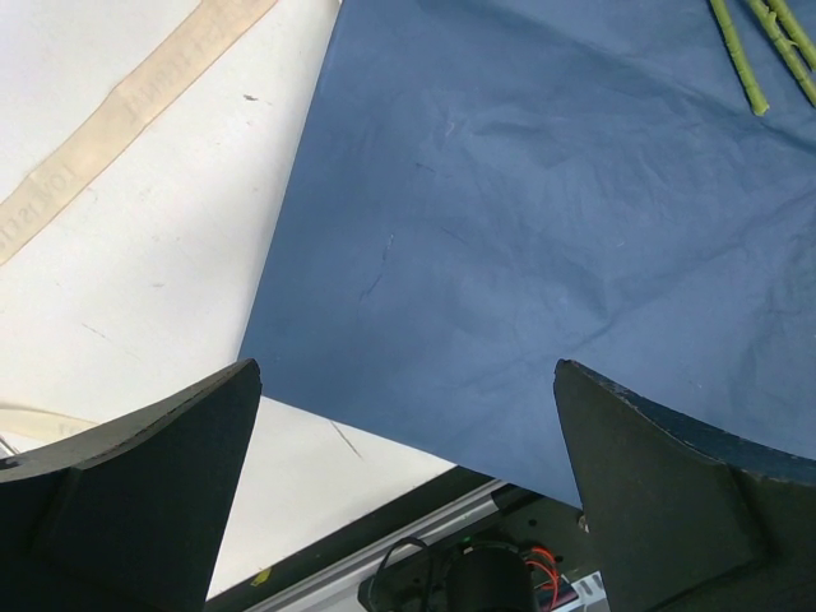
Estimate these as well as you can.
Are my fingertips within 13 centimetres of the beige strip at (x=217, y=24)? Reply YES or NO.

NO

